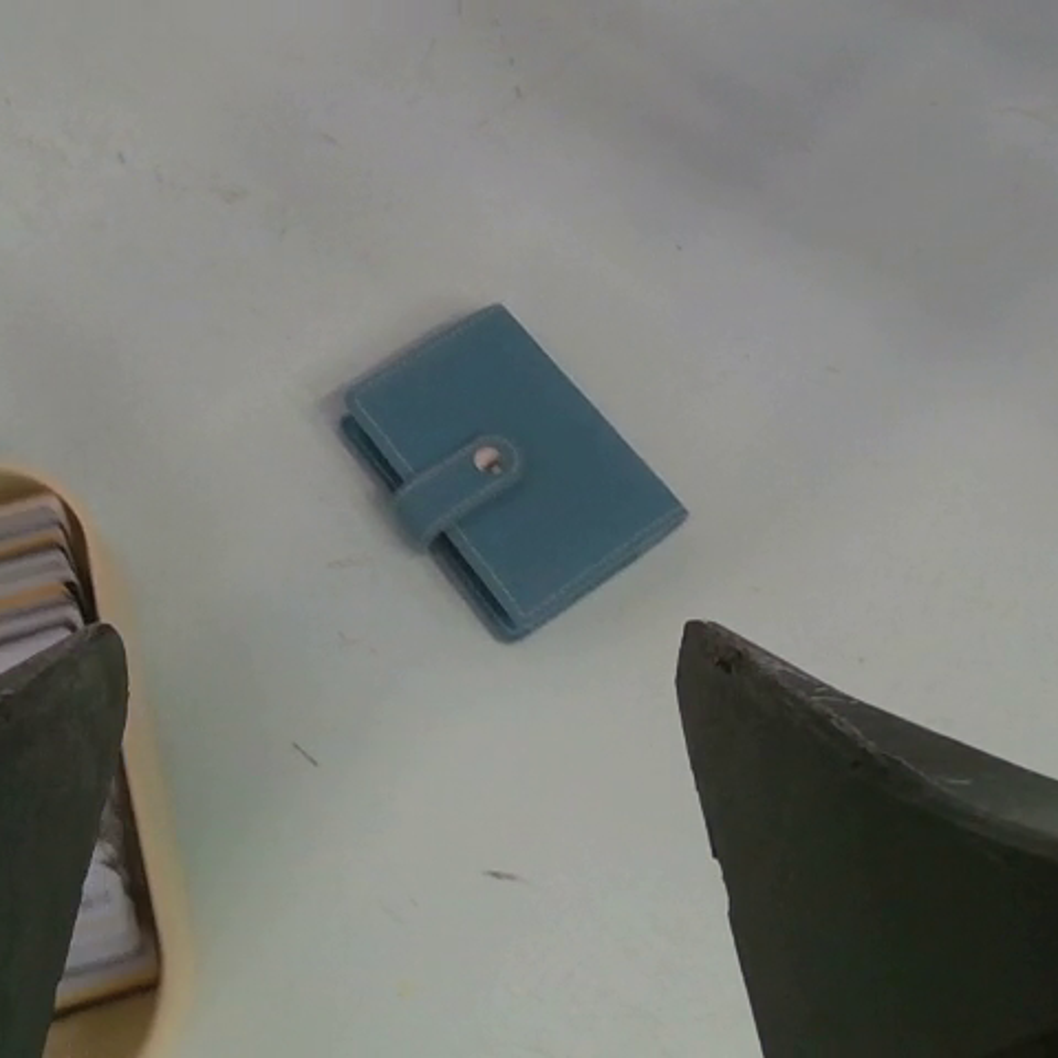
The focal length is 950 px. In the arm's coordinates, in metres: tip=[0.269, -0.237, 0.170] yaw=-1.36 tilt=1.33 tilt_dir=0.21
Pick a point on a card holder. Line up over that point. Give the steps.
Card holder: pixel (532, 501)
Going straight down, the gripper lands at: (405, 814)
Offset right in the image ~ 0.043 m
Offset up in the image ~ 0.098 m
Image right, in the arm's axes = (cos(yaw), sin(yaw)) = (cos(-1.36), sin(-1.36)) = (0.209, -0.978)
Image up, in the arm's axes = (-sin(yaw), cos(yaw)) = (0.978, 0.209)
Move = offset right * image right + offset up * image up = 0.043 * (0.209, -0.978) + 0.098 * (0.978, 0.209) = (0.105, -0.022) m
New position = tip + move = (0.269, -0.237) + (0.105, -0.022) = (0.374, -0.259) m
Distance to move = sqrt(0.105**2 + (-0.022)**2) = 0.107 m
Lined up before the move (within 0.02 m)? 0.107 >= 0.02, so no
